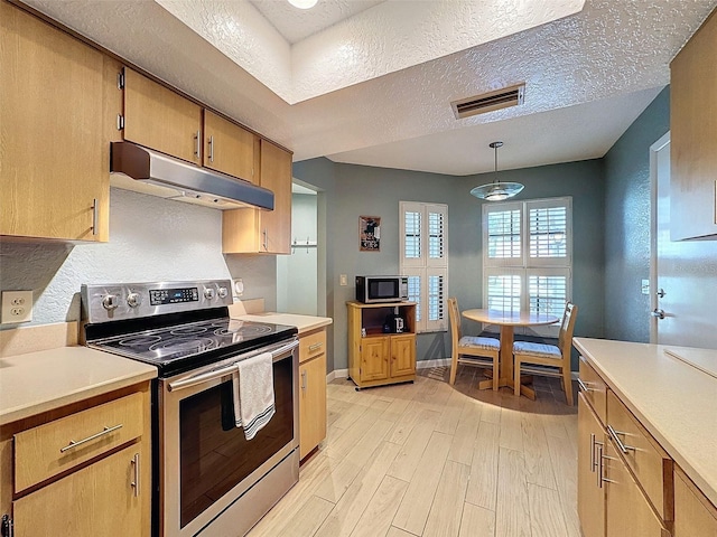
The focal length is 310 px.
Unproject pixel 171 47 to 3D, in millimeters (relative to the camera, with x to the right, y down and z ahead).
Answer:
(-738, -875, 1232)

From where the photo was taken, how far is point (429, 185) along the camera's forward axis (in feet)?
13.2

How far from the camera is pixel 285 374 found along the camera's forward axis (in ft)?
5.68

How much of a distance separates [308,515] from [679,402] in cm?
162

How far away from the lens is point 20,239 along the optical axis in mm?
1146

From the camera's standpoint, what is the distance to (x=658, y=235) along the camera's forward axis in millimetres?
2201

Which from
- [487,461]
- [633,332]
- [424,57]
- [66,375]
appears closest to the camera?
[66,375]

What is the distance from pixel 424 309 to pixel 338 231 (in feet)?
4.77

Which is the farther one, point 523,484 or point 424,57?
point 523,484

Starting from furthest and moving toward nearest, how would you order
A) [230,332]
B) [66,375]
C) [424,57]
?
[230,332], [424,57], [66,375]

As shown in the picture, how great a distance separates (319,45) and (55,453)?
190 centimetres

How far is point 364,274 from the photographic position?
3689 millimetres

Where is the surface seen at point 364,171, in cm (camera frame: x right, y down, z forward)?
(7, -115, 370)

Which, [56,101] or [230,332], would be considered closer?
[56,101]

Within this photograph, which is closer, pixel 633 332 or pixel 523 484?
pixel 523 484

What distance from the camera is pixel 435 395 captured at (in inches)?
121

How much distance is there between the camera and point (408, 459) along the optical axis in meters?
2.05

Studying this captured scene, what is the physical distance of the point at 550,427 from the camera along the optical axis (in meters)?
2.45

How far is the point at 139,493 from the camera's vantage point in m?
1.07

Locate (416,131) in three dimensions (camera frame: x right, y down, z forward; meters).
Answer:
(0.38, -0.91, 2.06)

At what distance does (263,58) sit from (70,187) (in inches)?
38.7

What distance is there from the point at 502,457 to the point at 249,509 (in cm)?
160

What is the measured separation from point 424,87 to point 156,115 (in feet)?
4.13
